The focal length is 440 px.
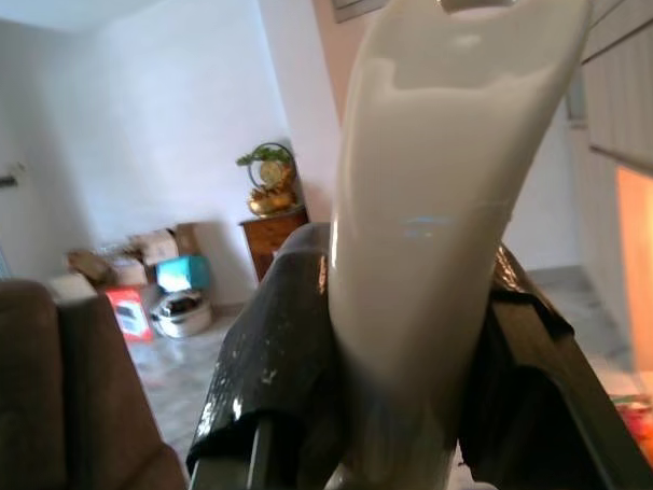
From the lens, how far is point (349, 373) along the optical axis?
0.206 feet

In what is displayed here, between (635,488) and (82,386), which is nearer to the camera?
(635,488)

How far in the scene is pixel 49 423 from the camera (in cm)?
83.0

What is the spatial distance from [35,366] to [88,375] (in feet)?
0.330

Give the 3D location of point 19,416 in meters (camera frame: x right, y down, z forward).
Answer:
(-0.562, 0.314, 0.809)

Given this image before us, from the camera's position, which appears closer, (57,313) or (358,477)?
(358,477)

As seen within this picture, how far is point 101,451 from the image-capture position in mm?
878

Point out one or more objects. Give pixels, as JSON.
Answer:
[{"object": "long dustpan handle", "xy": [431, 248]}]

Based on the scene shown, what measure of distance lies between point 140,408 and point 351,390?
3.443 feet

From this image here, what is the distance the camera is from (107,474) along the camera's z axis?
2.879ft

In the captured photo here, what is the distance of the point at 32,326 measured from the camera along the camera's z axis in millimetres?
840

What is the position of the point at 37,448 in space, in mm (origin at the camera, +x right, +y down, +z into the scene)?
(-533, 376, 814)

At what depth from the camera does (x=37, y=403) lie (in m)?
0.823

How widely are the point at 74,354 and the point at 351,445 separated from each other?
3.254 feet

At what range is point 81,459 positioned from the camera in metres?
0.864

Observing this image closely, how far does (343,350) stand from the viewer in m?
0.062

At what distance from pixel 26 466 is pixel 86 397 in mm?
140
